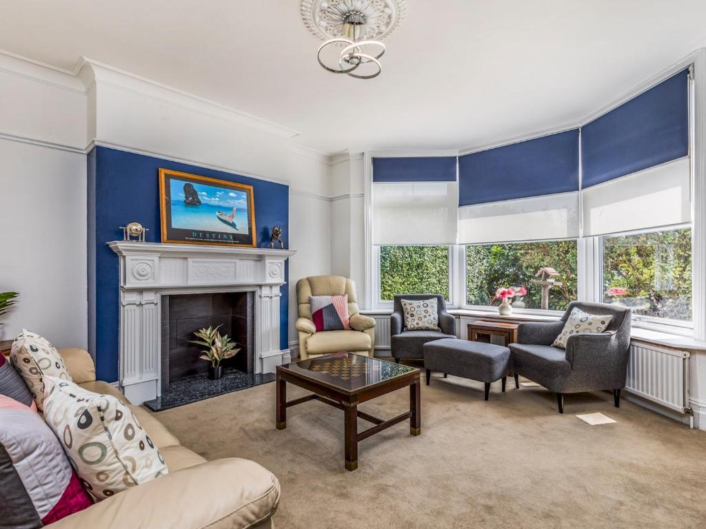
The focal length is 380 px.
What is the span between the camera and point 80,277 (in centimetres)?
330

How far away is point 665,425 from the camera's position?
286cm

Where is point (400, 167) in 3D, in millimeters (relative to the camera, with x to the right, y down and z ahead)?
(655, -1324, 5191)

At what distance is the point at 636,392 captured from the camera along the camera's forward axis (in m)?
3.20

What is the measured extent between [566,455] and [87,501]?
2.56 m

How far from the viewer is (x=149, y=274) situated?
3.35m

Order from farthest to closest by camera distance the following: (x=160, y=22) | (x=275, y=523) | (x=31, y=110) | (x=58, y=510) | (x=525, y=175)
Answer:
1. (x=525, y=175)
2. (x=31, y=110)
3. (x=160, y=22)
4. (x=275, y=523)
5. (x=58, y=510)

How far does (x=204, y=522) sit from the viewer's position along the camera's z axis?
36.0 inches

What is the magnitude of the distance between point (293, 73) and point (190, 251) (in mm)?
1857

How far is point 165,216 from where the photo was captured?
3570mm

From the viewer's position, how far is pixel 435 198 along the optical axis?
5.16 metres

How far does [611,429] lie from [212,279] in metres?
3.65

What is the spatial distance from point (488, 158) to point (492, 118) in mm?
798

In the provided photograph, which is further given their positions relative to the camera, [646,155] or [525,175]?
[525,175]

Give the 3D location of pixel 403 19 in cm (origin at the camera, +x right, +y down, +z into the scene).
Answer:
(33, -160, 248)

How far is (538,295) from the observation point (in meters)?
4.59

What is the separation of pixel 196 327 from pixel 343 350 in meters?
1.60

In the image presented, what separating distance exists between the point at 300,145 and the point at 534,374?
3804 millimetres

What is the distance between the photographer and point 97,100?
3.18 m

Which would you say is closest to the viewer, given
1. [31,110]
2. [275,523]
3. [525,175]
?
[275,523]

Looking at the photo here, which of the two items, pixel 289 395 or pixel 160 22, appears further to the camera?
pixel 289 395

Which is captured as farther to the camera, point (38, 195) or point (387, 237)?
point (387, 237)

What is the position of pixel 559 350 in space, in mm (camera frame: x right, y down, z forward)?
(1881, 782, 3461)
